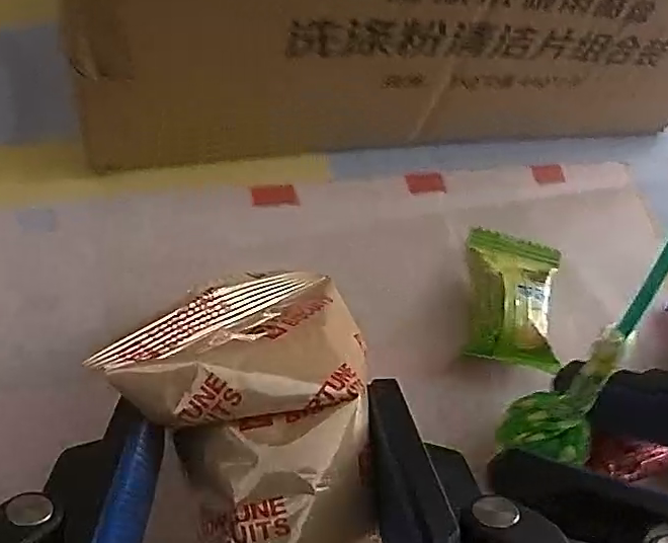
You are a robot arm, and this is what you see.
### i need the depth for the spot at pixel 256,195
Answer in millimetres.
It's 181 millimetres away.

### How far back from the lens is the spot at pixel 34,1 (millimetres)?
I'd say 204 millimetres.

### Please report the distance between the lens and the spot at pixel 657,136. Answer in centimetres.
Its depth is about 24.0 centimetres.

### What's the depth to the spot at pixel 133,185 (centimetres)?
Maybe 17.3 centimetres.

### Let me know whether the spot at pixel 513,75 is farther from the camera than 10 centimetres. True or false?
true

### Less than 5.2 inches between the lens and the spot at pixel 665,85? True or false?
false

